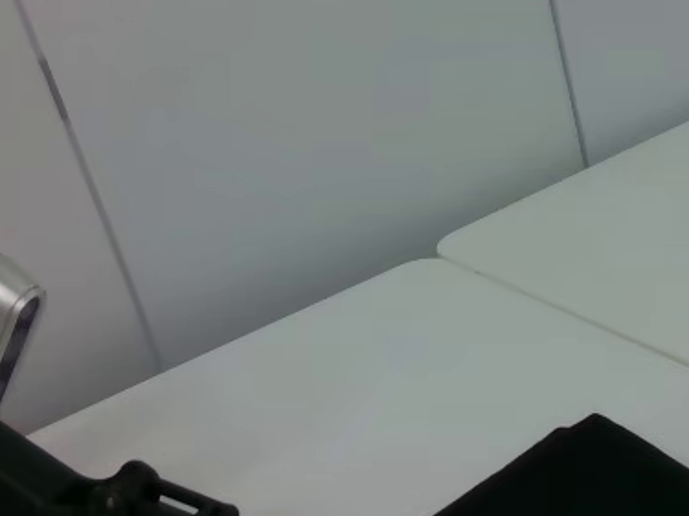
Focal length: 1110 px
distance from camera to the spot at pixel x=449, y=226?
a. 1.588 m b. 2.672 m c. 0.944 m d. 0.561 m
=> c
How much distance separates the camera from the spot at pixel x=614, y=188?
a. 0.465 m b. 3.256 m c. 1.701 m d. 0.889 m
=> d
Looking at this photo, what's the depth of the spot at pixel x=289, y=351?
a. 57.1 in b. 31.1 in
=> b
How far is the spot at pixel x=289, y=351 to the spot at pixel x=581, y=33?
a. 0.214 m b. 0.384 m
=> b
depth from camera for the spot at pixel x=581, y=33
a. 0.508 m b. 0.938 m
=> b
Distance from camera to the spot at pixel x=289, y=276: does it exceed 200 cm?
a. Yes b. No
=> b
